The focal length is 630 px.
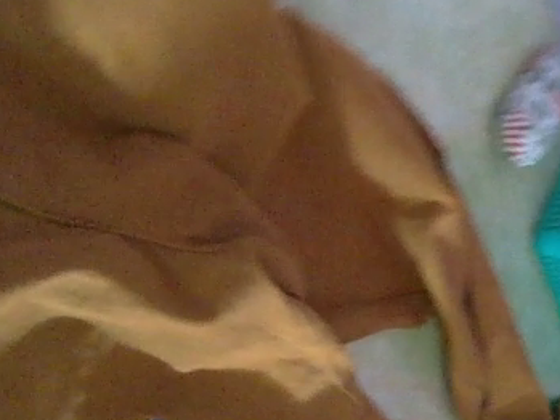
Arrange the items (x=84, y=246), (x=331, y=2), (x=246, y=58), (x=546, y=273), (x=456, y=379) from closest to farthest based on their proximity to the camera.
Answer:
1. (x=84, y=246)
2. (x=246, y=58)
3. (x=331, y=2)
4. (x=456, y=379)
5. (x=546, y=273)

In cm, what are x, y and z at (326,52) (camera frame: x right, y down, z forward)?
(2.6, -8.6, 34.5)

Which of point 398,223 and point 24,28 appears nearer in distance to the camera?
point 24,28

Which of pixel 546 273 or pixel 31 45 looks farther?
pixel 546 273

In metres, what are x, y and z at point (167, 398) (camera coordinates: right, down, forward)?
(-0.050, 0.085, 0.289)

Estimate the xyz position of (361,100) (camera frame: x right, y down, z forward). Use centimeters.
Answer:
(4.9, -6.5, 36.9)

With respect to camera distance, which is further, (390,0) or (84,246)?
(390,0)

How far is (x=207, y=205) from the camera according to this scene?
273mm

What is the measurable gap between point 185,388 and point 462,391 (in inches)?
12.72

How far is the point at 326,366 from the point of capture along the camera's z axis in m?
0.358

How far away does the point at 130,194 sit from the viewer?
0.842 ft

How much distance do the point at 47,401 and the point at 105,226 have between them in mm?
72

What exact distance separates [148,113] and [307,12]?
0.163 metres

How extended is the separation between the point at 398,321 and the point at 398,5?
0.770 ft

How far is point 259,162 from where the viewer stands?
1.017 feet

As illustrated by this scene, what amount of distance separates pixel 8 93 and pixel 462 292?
0.377 metres

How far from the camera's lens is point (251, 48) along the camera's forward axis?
11.10 inches

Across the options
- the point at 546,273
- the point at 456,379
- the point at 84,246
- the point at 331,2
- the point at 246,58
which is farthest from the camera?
the point at 546,273

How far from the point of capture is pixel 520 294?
2.102 feet

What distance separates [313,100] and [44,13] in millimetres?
144

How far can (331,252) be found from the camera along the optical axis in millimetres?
401

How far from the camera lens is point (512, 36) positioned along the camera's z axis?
0.594 meters

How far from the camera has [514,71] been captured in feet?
1.972
